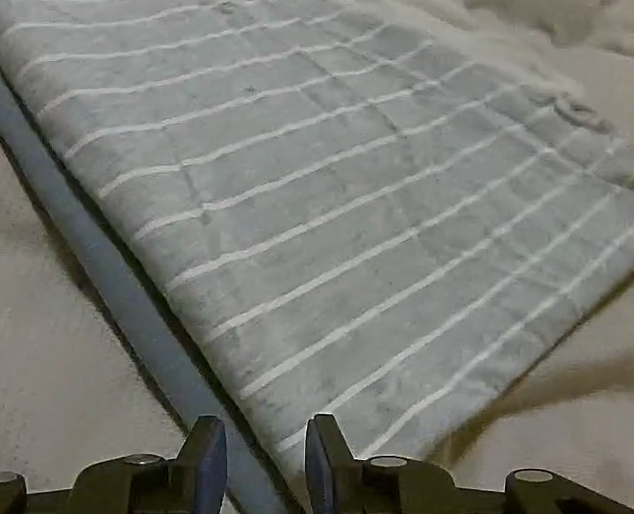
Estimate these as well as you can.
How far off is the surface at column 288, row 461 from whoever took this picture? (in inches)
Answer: 7.4 inches
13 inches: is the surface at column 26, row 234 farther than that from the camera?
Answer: no
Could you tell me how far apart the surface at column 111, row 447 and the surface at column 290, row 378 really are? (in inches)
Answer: 2.3 inches
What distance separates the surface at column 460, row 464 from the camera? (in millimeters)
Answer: 224 millimeters
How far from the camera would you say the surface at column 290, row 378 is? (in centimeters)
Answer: 20.1 centimeters
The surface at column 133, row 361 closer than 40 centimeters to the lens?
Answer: yes
